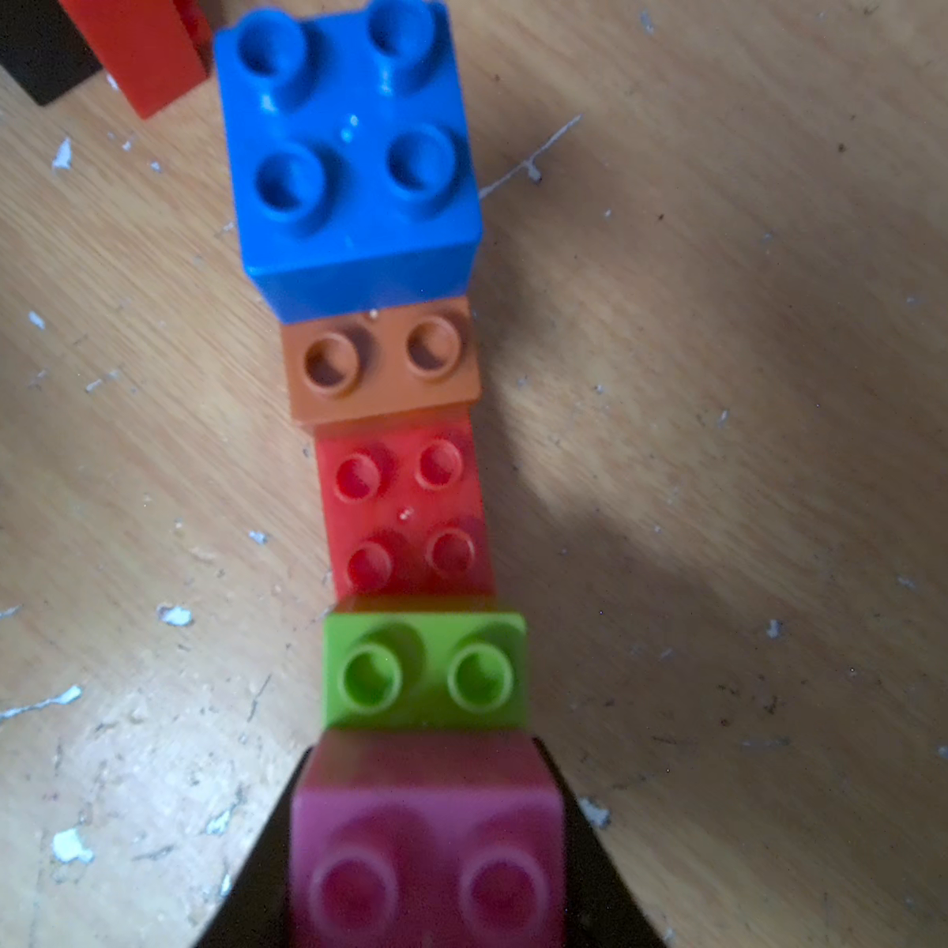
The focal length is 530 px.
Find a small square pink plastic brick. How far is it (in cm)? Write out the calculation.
Position in the image: (425, 814)
Opposite edges: (291, 838), (562, 838)
Size in the image = 562 - 291 = 271 px
True size ≈ 3.1 cm
Depth = focal length * true size / size in the image = 530 * 3.1 / 271 = 6.1 cm
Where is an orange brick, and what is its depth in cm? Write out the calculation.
Position in the image: (373, 363)
Opposite edges: (373, 311), (389, 414)
Size in the image = sqrt((389 - 373)^2 + (414 - 311)^2) = 104 px
True size ≈ 1.6 cm
Depth = focal length * true size / size in the image = 530 * 1.6 / 104 = 8.2 cm
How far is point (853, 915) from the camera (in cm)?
12.0
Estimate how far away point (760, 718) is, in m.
0.122
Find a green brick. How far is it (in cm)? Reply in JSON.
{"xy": [430, 663], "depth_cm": 7.8}
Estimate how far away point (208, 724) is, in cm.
12.1
